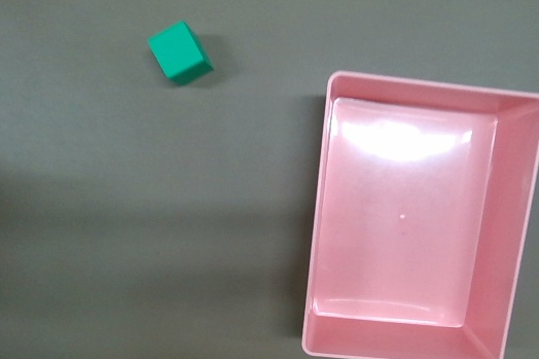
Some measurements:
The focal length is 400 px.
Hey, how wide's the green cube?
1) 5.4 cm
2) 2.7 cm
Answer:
1
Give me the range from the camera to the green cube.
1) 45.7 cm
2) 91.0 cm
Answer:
1
